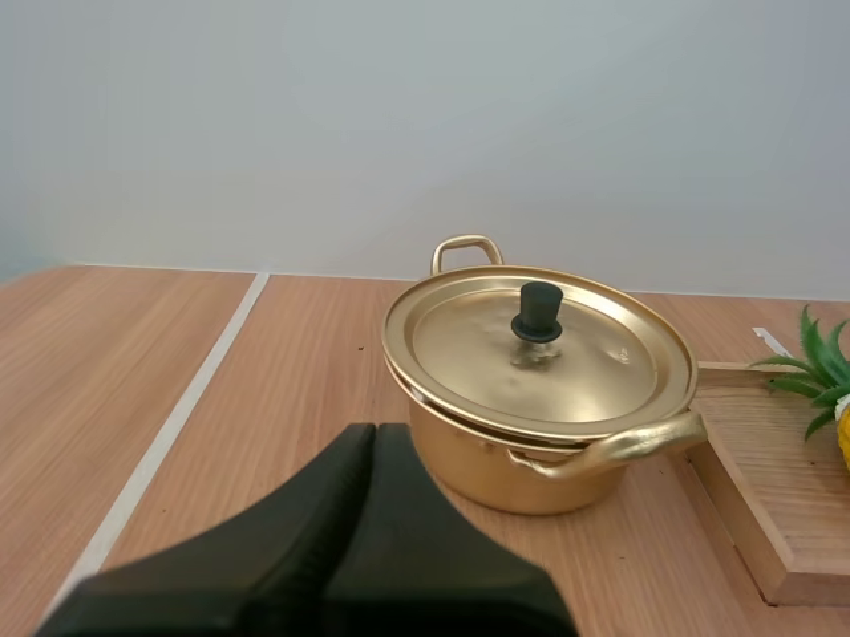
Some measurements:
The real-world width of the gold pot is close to 6.3 inches.
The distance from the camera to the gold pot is 8.7 inches.
